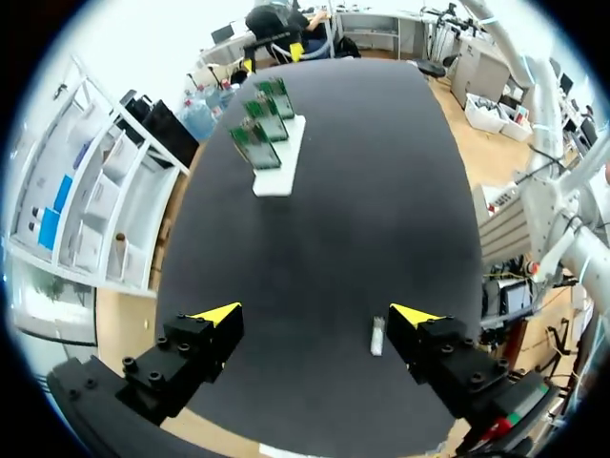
Q: distance from camera to the spot at pixel x=244, y=196? Round it.
A: 16in
Q: Is the spot at pixel x=467, y=260 out past 20in from the camera?
A: no
Q: Quick check: how far is the spot at pixel x=474, y=148 from the spot at pixel x=399, y=248? Round it.
A: 62in
Q: Checking: how far is the spot at pixel x=474, y=148 from my camera right now? Round it.
A: 44in
